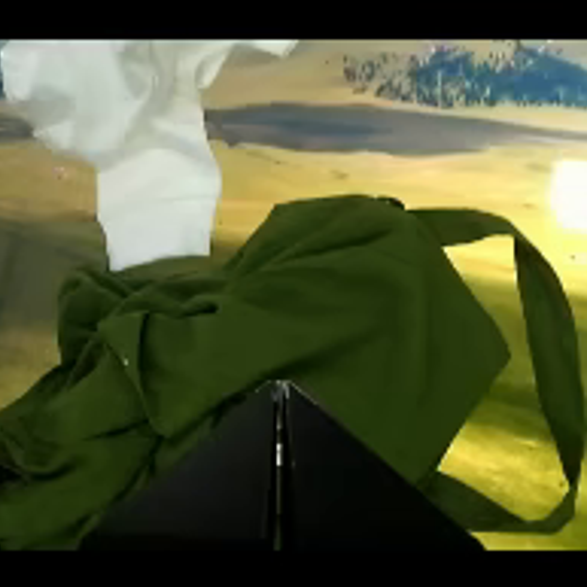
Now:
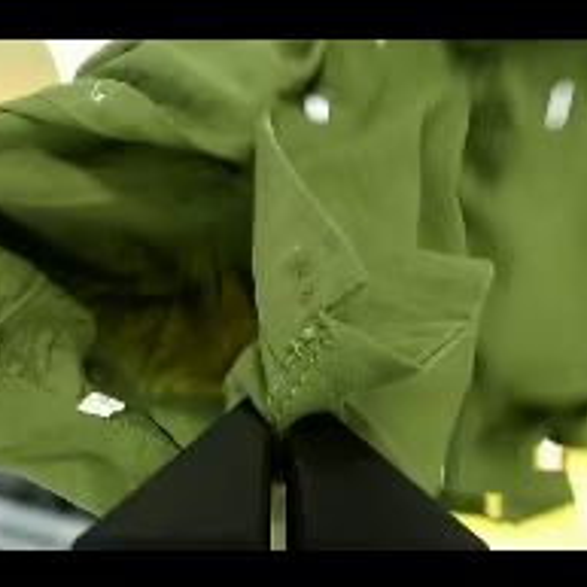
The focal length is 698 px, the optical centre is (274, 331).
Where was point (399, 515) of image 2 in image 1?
on the gripper
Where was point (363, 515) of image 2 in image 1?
on the gripper
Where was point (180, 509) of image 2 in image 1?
on the gripper
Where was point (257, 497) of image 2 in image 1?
on the gripper
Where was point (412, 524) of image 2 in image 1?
on the gripper
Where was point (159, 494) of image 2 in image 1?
on the gripper
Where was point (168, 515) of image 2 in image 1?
on the gripper
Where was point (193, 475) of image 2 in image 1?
on the gripper
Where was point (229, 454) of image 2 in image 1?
on the gripper
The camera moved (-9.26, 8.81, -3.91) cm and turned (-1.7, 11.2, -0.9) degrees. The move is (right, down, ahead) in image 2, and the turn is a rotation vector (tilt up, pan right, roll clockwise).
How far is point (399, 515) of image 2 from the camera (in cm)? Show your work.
Same point in image 1: it moves with the camera, so can't triangulate
Depth ~ 9.8 cm
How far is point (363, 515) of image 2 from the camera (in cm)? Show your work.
Same point in image 1: it moves with the camera, so can't triangulate
Depth ~ 9.9 cm
